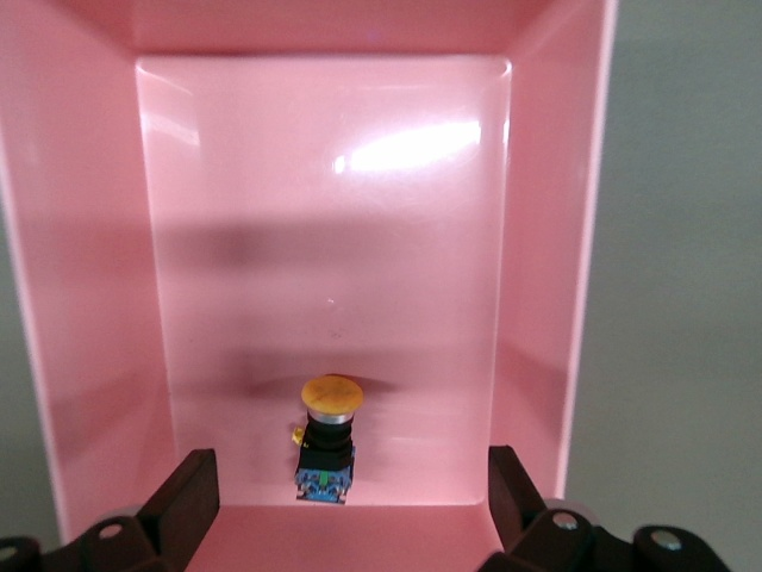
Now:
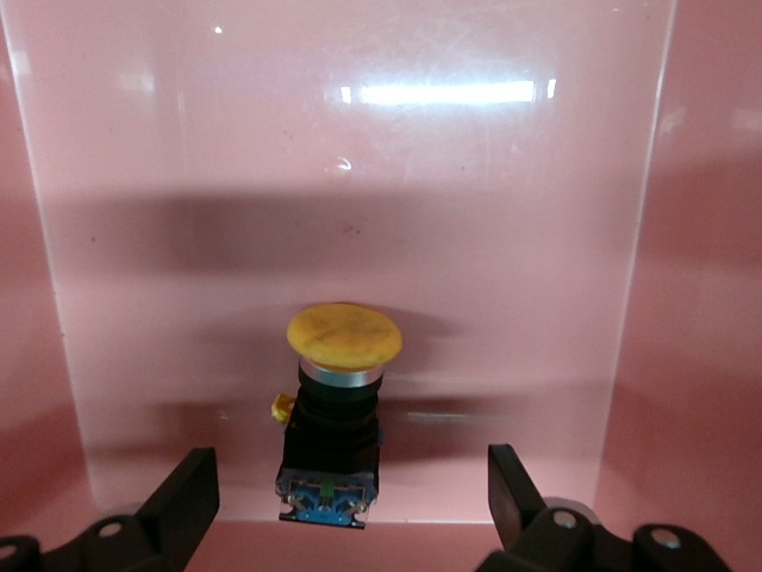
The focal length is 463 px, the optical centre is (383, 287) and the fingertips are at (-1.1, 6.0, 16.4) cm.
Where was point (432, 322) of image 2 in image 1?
[382, 384]
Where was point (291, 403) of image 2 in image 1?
[303, 432]
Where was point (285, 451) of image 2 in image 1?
[300, 459]
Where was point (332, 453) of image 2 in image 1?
[325, 459]
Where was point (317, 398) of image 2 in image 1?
[317, 429]
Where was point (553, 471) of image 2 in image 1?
[459, 472]
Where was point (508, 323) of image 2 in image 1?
[425, 384]
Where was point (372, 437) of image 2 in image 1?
[348, 451]
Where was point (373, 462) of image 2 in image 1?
[349, 466]
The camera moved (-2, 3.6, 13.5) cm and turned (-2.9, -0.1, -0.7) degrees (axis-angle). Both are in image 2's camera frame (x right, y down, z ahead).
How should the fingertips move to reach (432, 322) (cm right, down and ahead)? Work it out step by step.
Match in image 1: (382, 384)
Lens distortion: small
Without the rotation = (382, 384) rotated by (2.9, 0.1, 0.7) degrees = (382, 360)
Disparity in x = 382 − 432 = -50 px
Pixels from centre = 382 − 383 = -1 px
Depth = (focal length × move right − pixels from centre × move ahead) / disparity = (463 × (-2) − (-1) × 13.5) / (-50) = (-926 − (-13.5)) / (-50) = -912.5 / (-50) = 18.2 cm
Right of the camera = (x − centre x) × depth / focal length = (432 − 383) × 18.2 / 463 = 1.9 cm
Down from the camera = (y − centre y) × depth / focal length = (322 − 287) × 18.2 / 463 = 1.4 cm
From the fingertips = (right, down, depth) − fingertips = (1.9, 1.4, 18.2) − (-1.1, 6.0, 16.4) = (3.0, -4.6, 1.8) cm
If I closed now, would that point be between the fingertips? no
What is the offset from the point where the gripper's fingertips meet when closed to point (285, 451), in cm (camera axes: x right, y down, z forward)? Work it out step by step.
Match in image 1: (300, 459)
Lens distortion: small, but the parallax is too slight for a reliable depth
Estimated depth ≈ 16.1 cm
Right of the camera = (x − centre x) × depth / focal length = (285 − 383) × 16.1 / 463 = -3.4 cm
Down from the camera = (y − centre y) × depth / focal length = (451 − 287) × 16.1 / 463 = 5.7 cm
From the fingertips = (right, down, depth) − fingertips = (-3.4, 5.7, 16.1) − (-1.1, 6.0, 16.4) = (-2.3, -0.3, -0.3) cm
If I closed now, would that point be between the fingertips? maybe
